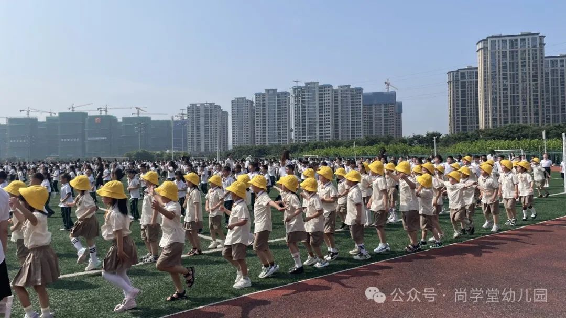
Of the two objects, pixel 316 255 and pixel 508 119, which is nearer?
pixel 316 255

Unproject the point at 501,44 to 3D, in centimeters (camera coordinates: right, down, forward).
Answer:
(4077, -2139, 7762)

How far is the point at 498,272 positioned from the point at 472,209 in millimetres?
3495

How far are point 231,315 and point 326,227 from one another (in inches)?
125

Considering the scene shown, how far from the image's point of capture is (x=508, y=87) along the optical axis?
77.3m

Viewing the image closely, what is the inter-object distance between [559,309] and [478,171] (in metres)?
10.2

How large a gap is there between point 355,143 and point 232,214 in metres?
47.5

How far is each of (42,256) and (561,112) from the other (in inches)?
3699

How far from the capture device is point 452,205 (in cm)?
980

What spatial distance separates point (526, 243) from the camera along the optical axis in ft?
29.6

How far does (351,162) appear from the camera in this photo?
1323 centimetres

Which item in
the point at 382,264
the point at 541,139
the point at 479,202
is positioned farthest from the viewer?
the point at 541,139

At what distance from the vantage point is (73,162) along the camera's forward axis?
3647 cm

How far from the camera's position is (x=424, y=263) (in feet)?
25.2

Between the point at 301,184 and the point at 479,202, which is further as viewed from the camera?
the point at 479,202

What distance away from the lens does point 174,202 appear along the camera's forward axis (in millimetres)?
6348

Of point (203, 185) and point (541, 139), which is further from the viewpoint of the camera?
point (541, 139)

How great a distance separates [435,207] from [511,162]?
12.7 feet

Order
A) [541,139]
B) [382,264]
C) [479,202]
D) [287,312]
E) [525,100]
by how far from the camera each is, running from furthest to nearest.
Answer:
[525,100], [541,139], [479,202], [382,264], [287,312]

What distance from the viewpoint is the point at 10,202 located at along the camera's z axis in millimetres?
5199

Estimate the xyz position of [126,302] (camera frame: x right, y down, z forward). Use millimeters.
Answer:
(-2120, 1936, 5613)

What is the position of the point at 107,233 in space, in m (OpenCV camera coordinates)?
(-2.74, 1.15, 6.47)

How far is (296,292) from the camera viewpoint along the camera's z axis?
626 cm
